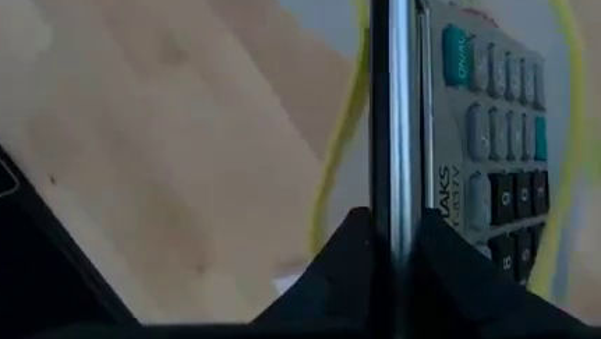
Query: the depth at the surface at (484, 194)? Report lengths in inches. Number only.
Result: 5
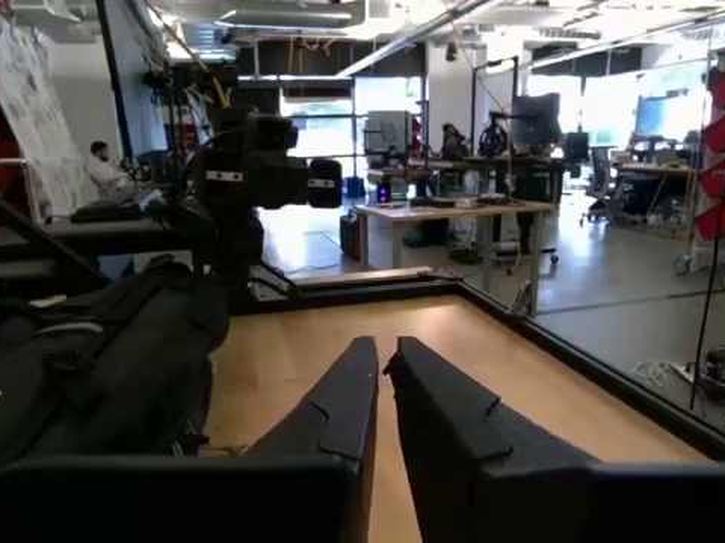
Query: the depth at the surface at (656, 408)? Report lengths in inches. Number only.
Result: 18
